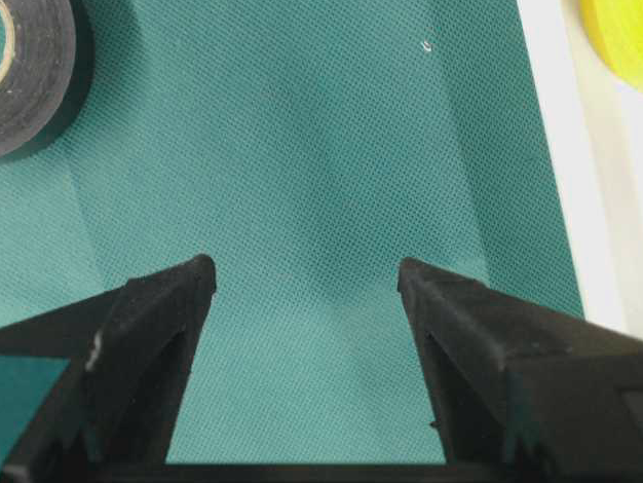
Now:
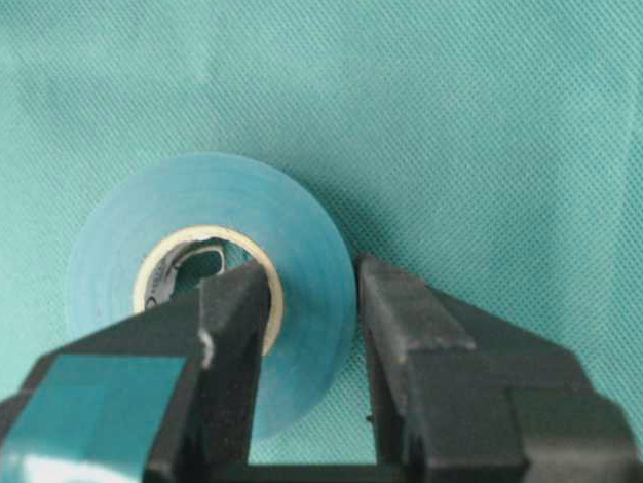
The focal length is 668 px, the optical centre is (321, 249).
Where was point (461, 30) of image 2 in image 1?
out of view
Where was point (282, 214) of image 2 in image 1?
out of view
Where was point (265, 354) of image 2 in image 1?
moved
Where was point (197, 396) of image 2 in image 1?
on the gripper
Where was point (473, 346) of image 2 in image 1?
on the gripper
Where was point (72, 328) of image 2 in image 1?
out of view
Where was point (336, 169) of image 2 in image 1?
out of view
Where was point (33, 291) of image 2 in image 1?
out of view
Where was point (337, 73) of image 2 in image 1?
out of view
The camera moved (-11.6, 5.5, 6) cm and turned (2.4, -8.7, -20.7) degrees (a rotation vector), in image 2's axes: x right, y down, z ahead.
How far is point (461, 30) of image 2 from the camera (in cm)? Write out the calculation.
Match in image 1: out of view, so can't triangulate
Estimated depth ≈ 16.5 cm
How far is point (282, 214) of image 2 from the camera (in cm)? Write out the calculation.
Match in image 1: out of view, so can't triangulate
Estimated depth ≈ 14.3 cm
